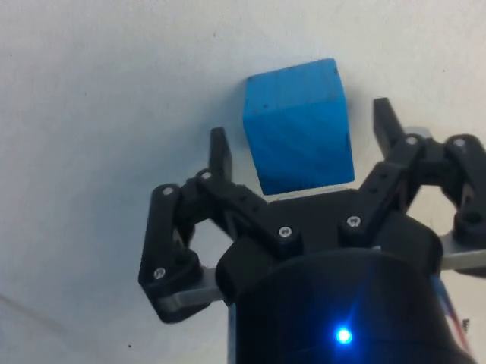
<question>Would the blue cube go between two walls 8 centimetres apart?</question>
<answer>Yes.</answer>
<question>How long is the blue cube from one end to the other, in centimeters? Answer in a sentence.</question>
<answer>In real life, the blue cube is about 6.8 centimetres long.</answer>
